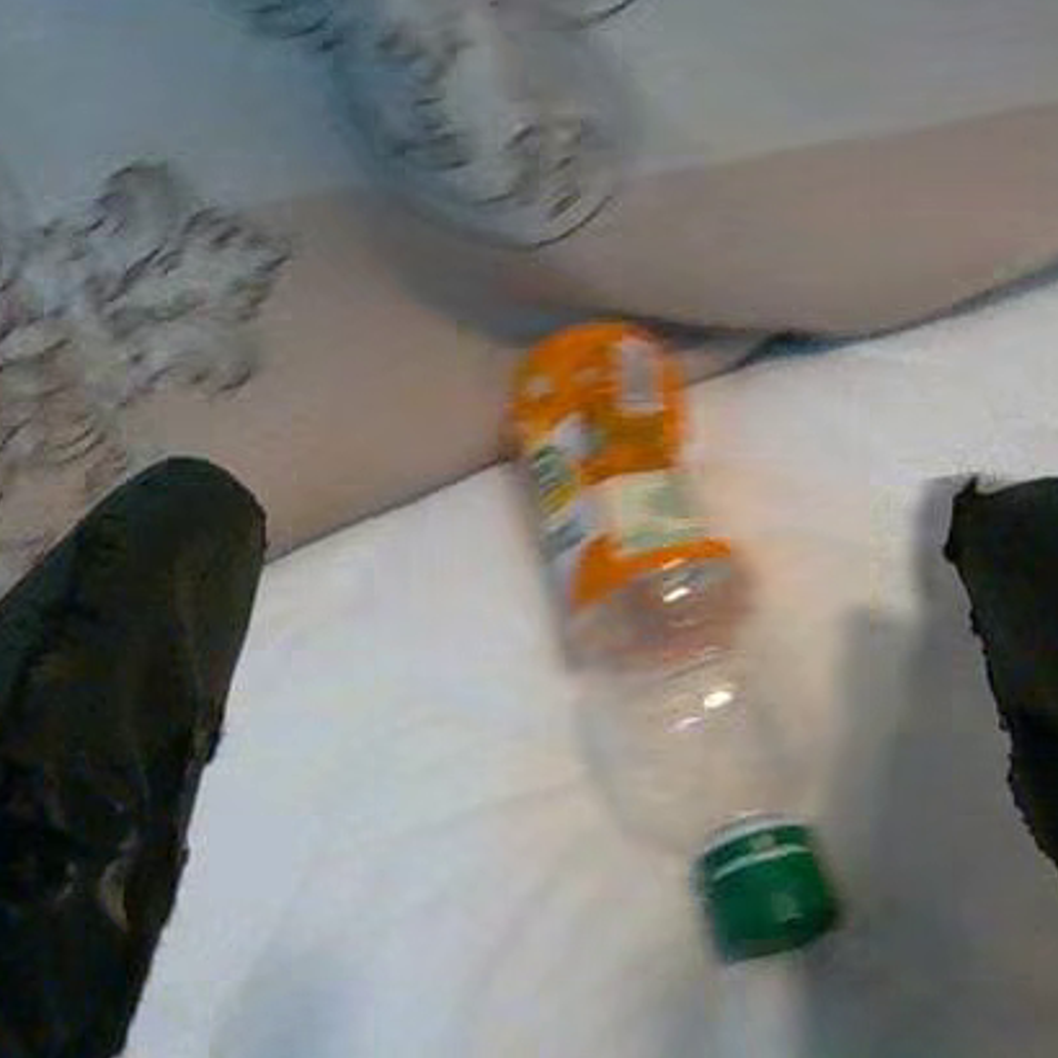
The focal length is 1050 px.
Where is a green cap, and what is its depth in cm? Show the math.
Location: (765, 888)
Edge pixels: (703, 908), (825, 866)
Span in pixels = √((825 − 703)² + (908 − 866)²) = 129 px
Real span ≈ 3.0 cm
Distance from the camera = focal length × real span ÷ span in pixels = 1050 × 3.0 ÷ 129 = 24.4 cm
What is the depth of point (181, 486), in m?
0.092
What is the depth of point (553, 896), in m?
0.257
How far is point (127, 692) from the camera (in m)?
0.070
